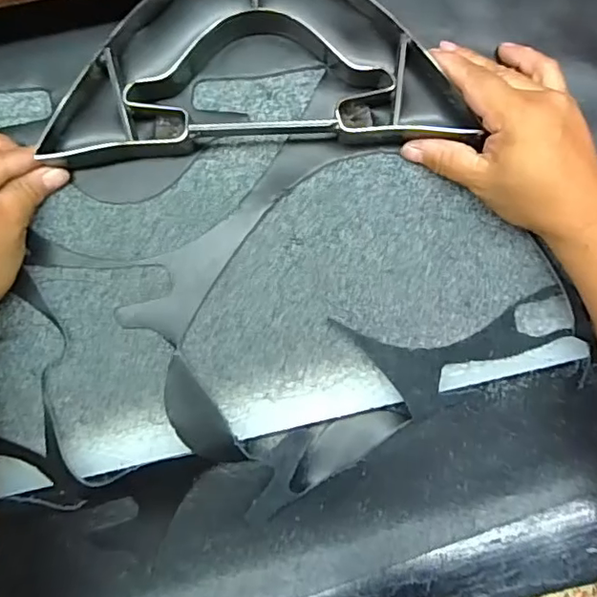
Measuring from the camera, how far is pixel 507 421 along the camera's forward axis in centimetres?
40.0

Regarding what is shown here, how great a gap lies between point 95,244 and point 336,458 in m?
0.219

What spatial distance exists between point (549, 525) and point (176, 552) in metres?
0.257

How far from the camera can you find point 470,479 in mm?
396

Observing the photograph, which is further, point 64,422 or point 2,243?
point 64,422

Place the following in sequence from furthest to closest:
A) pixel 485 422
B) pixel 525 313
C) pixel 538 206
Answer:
pixel 485 422 > pixel 525 313 > pixel 538 206

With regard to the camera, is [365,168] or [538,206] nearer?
[538,206]

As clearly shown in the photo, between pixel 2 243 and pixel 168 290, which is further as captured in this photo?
pixel 168 290

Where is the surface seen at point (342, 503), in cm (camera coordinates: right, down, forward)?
(3.2, 14.2, 39.5)

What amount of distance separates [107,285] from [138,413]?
0.280 feet

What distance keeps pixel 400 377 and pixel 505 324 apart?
80mm

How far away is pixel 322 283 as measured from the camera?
0.367 meters

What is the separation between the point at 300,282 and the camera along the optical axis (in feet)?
1.205

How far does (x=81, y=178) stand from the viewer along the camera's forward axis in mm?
370

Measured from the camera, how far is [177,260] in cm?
37.0

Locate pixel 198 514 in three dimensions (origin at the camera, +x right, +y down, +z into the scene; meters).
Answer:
(-0.068, 0.147, 0.398)

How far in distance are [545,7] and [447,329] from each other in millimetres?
238

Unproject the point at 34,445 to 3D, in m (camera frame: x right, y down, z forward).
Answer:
(-0.166, 0.091, 0.367)

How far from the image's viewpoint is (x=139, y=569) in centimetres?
39.4

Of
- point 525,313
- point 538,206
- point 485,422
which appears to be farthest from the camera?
point 485,422

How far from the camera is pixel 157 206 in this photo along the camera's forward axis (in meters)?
0.369

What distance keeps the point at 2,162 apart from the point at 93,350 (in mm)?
126

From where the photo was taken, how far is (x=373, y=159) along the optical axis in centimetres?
36.7
